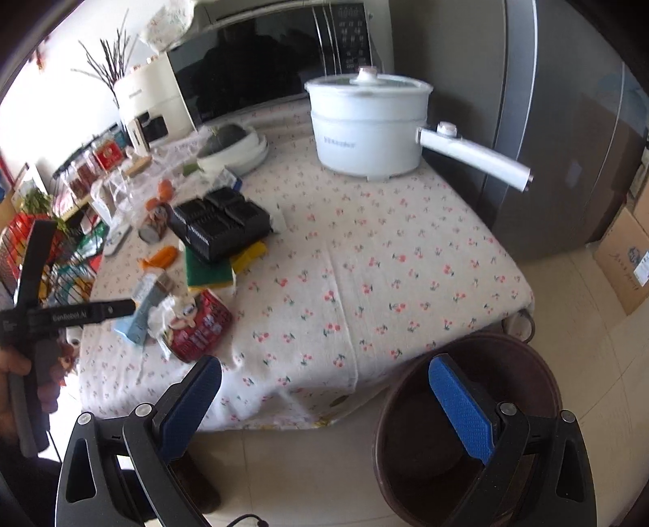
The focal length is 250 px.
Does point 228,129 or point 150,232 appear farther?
point 228,129

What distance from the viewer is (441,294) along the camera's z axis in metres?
0.268

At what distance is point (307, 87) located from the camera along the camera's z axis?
336 mm

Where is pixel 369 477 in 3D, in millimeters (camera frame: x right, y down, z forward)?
(90, 400, 401)

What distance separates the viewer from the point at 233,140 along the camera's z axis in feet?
1.451

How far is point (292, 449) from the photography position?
454mm

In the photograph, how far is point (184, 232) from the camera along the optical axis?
0.273m

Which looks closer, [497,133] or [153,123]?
[497,133]

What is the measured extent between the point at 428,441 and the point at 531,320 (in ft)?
0.996

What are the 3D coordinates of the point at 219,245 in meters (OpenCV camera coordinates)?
(-0.122, -0.046, 0.264)

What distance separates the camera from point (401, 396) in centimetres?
24.3

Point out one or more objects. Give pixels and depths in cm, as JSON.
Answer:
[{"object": "brown bin", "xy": [419, 439], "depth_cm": 39.9}]

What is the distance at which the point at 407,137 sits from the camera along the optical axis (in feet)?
1.150

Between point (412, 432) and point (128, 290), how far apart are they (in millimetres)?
605

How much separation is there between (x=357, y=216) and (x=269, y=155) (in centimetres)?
32.2

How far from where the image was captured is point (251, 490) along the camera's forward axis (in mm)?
402

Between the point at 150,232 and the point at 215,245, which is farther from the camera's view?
the point at 150,232

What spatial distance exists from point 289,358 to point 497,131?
1.711 feet
